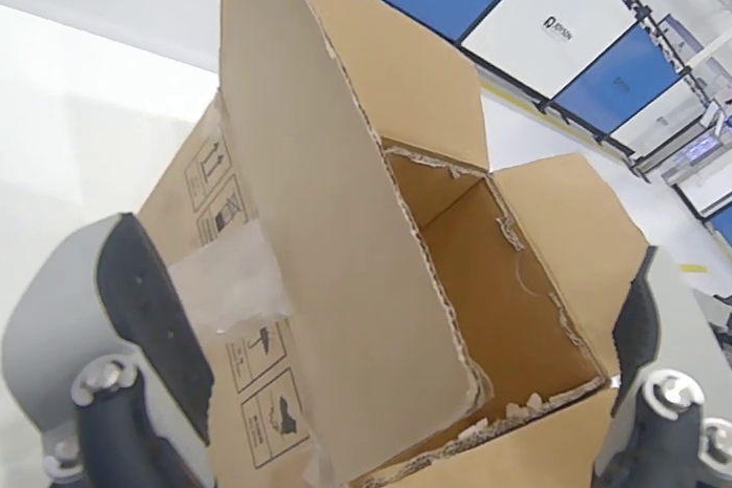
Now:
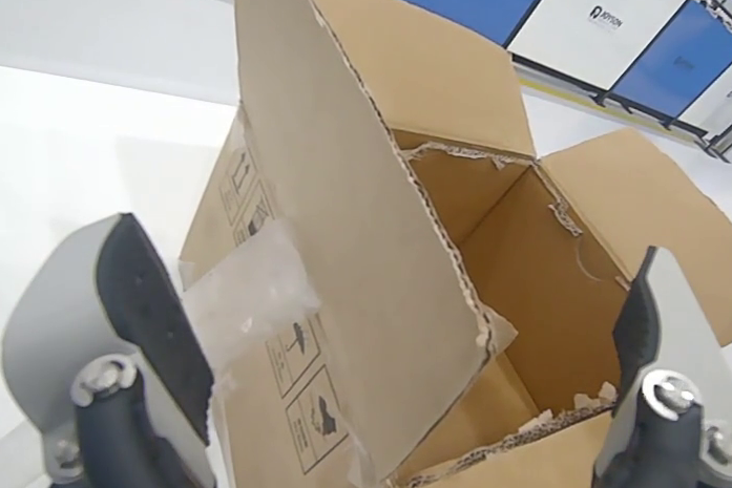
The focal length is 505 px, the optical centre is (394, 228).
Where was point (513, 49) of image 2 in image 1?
[467, 46]
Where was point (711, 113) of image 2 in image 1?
[640, 135]
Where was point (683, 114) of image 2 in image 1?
[615, 132]
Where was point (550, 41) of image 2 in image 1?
[503, 42]
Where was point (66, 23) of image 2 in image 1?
out of view
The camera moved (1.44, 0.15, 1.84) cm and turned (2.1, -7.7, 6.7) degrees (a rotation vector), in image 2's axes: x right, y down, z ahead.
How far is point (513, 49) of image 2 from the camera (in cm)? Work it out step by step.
In image 1: (467, 46)
Lens distortion: small
Without the rotation = (467, 46) rotated by (-2.1, 7.7, -6.7) degrees = (515, 51)
Shift in x = 515 - 513 = 2 px, too small to triangulate
Depth ≈ 325.4 cm
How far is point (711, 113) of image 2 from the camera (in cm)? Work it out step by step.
In image 1: (640, 135)
Lens distortion: small
Without the rotation = (640, 135) rotated by (-2.1, 7.7, -6.7) degrees = (715, 113)
Shift in x = 715 - 711 = 4 px, too small to triangulate
Depth ≈ 474.2 cm
